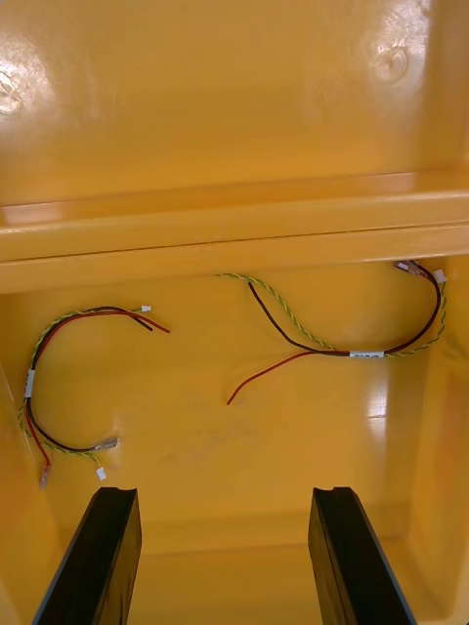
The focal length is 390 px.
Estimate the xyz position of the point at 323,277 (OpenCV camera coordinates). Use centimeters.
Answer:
(6.3, -2.2, 24.9)

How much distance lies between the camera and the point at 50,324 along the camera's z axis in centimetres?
25.4

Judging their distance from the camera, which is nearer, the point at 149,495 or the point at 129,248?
the point at 129,248

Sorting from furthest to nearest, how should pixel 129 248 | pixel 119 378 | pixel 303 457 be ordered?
pixel 303 457 > pixel 119 378 > pixel 129 248

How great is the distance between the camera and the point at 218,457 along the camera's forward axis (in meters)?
0.30

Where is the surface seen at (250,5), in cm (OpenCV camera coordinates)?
(1.2, -15.5, 19.3)

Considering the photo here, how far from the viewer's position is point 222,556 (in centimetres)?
33.6

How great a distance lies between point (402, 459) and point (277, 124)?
0.875ft

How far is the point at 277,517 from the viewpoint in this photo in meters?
0.33

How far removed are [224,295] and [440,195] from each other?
0.434 ft

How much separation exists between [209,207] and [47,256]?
0.08 meters

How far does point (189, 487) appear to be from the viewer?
310mm

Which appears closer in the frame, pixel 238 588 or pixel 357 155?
pixel 357 155

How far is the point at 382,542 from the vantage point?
13.28 inches

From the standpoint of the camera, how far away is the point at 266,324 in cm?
25.9

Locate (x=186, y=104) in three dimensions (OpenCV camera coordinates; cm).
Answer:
(-2.2, -11.3, 20.9)

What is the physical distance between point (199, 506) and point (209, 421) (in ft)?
0.28

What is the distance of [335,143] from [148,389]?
0.20 m

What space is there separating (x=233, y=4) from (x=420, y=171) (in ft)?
0.45

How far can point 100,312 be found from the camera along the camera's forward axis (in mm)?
250

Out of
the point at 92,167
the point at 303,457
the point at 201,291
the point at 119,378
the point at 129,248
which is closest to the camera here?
the point at 129,248

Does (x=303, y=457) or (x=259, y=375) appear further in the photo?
(x=303, y=457)

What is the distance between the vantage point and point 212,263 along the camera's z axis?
0.18 metres
